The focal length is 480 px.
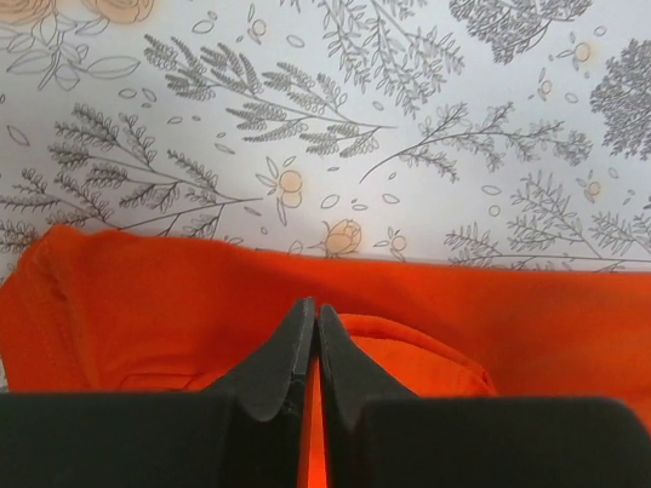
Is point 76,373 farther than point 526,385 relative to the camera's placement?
No

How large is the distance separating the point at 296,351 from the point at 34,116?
16.3 centimetres

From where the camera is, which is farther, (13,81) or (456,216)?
(456,216)

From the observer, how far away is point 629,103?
0.843 ft

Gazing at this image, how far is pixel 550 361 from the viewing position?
0.903 ft

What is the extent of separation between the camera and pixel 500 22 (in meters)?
0.230

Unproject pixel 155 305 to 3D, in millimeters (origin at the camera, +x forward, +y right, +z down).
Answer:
(207, -75, 27)

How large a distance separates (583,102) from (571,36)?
0.110 ft

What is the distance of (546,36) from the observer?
237 millimetres

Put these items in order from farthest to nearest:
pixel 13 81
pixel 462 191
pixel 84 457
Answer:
pixel 462 191, pixel 13 81, pixel 84 457

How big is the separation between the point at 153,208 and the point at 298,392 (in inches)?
6.09

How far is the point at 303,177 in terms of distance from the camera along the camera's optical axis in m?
0.223

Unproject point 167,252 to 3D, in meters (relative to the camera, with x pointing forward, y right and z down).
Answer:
(0.209, -0.070, 0.004)

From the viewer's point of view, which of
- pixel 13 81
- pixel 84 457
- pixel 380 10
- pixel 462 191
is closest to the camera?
pixel 84 457

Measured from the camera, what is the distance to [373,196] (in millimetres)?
234

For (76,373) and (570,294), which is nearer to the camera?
(76,373)

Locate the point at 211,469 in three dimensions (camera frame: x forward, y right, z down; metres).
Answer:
(0.031, -0.008, 0.015)

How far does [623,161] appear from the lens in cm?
26.4

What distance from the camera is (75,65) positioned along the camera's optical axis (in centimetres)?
19.1

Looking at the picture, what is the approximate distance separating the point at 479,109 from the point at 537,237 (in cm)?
7.9

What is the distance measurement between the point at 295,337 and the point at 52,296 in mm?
134

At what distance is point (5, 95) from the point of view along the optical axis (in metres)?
0.187

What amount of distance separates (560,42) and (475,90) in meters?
0.051
